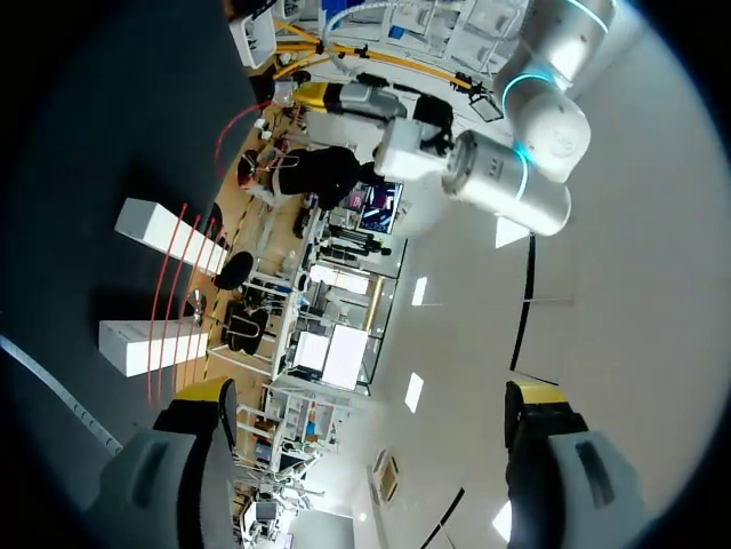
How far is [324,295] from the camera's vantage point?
11.555 ft

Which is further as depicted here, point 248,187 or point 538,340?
point 248,187

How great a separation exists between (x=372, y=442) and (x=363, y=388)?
5.291 ft

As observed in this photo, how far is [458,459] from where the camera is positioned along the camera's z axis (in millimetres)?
1836

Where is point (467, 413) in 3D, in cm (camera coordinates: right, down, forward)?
(99.8, 138.3, 207.6)

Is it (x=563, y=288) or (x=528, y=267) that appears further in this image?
(x=528, y=267)

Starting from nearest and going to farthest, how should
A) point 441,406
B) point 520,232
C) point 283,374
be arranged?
point 520,232, point 441,406, point 283,374

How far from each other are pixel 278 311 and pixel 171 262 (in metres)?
3.044

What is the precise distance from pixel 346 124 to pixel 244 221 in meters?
1.754

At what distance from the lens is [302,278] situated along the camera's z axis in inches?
79.90

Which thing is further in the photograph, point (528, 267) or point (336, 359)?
point (336, 359)

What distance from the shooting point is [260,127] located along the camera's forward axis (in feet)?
5.134

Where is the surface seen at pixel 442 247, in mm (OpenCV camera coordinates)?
(1358, -616, 4437)

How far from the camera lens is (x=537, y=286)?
166.8 centimetres

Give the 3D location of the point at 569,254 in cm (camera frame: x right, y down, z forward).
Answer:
(147.5, -18.9, 133.8)

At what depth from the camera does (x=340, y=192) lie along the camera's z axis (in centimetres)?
177.2

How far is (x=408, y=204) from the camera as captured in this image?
4.563m

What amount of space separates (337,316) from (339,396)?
220.4 cm

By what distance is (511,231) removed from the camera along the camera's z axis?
222.8 cm

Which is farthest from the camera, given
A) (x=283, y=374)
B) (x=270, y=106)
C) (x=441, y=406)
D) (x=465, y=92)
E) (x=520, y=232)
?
(x=283, y=374)

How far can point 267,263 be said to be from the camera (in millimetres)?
3172

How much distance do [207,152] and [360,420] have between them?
5.258 meters

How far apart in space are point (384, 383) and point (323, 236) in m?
4.425
